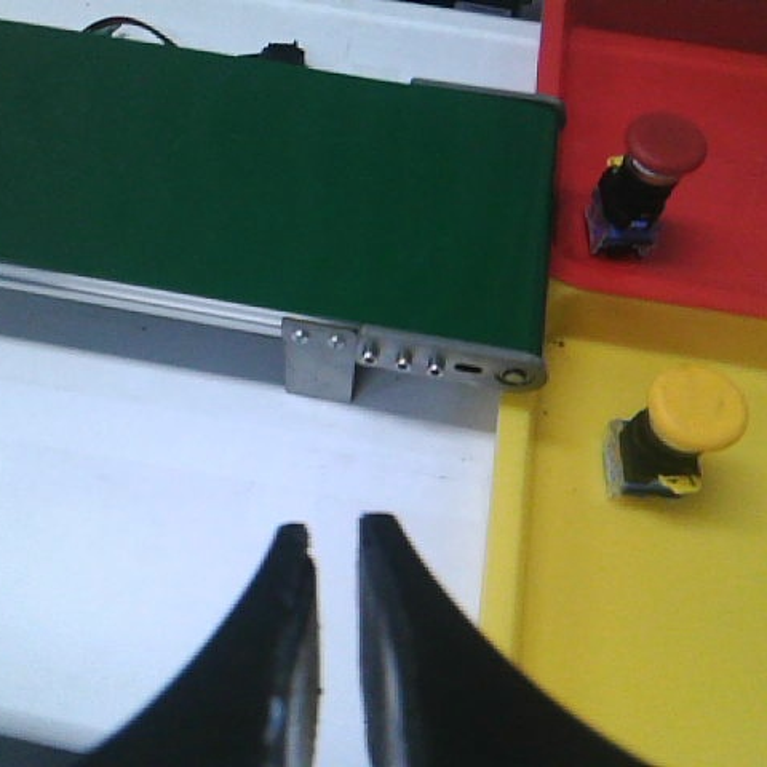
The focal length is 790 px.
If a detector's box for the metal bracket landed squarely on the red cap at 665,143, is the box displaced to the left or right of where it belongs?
Right
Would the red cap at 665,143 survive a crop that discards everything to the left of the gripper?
Yes
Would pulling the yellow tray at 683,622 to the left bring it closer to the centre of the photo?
Yes
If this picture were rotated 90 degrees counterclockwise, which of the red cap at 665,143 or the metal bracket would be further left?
The red cap
